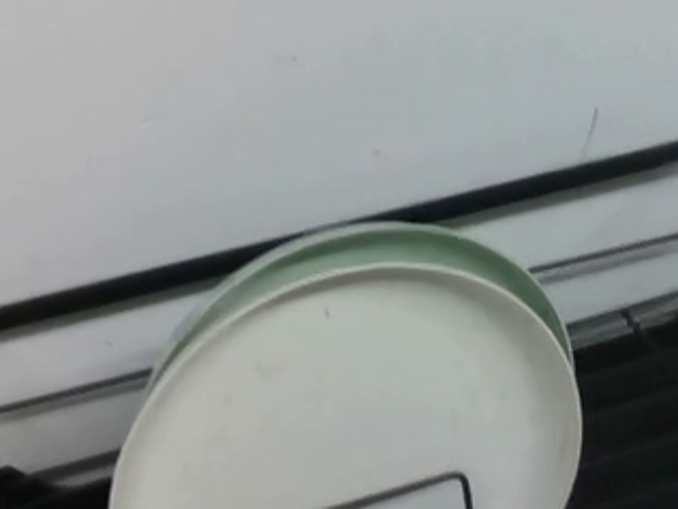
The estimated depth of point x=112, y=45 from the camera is 21.7 inches.
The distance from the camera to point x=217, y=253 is 24.6 inches.
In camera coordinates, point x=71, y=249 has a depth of 23.7 inches.
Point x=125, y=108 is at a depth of 22.4 inches.
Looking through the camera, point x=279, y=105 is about 23.3 inches away.
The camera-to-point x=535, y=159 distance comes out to 25.7 inches.
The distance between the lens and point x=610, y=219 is 27.2 inches.
